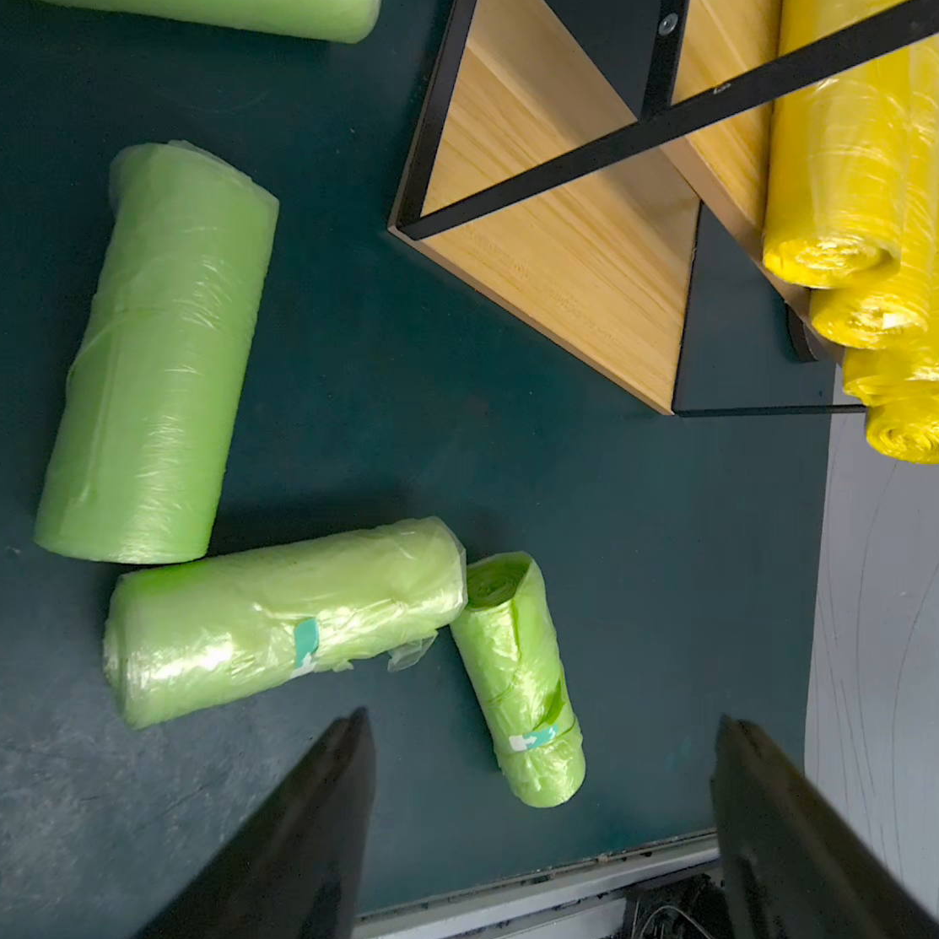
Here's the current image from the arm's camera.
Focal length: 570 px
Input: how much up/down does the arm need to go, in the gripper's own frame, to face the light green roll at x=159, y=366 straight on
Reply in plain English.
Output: Should be 1.8 centimetres up.
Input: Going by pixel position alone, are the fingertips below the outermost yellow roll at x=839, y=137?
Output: Yes.
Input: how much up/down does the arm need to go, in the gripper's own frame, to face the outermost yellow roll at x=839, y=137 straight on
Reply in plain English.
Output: Should be 8.4 centimetres up.
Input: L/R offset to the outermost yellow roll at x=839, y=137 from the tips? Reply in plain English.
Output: 10.9 centimetres right, more or less.
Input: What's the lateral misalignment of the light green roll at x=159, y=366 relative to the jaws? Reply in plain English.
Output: Probably 13.5 centimetres left.
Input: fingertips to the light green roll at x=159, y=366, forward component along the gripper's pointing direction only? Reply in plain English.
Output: 12.4 centimetres more.
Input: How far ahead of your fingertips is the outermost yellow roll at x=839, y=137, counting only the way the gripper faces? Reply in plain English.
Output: Something like 17.3 centimetres.
